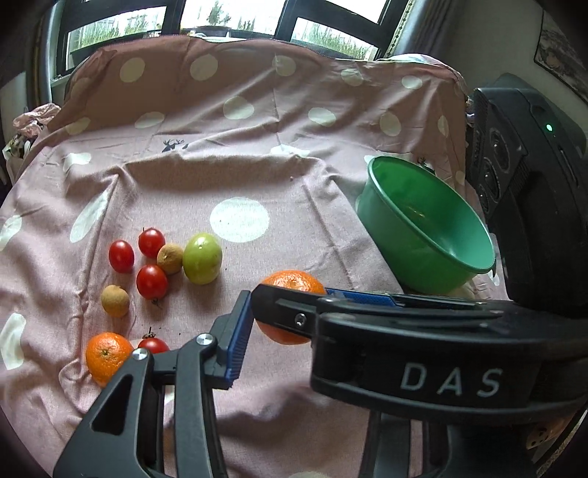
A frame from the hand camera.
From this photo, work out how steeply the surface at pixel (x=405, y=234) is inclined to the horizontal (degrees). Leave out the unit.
80
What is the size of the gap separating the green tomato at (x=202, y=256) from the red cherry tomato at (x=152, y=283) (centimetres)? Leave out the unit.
1.7
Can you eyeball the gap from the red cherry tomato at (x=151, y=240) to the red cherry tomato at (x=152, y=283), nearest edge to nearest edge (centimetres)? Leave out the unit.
1.9
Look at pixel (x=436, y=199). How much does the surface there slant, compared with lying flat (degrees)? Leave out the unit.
79
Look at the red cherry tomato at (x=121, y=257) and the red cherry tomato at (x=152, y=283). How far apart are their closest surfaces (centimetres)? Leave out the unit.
1.8
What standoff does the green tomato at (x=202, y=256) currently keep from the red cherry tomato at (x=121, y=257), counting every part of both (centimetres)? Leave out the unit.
5.1
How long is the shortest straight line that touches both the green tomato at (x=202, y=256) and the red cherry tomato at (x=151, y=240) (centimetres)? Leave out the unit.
3.1
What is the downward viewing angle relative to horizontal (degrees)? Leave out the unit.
48
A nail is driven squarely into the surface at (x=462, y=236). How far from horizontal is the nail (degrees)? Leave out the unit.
17
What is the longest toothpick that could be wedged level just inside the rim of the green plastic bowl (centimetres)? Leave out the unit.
19.3
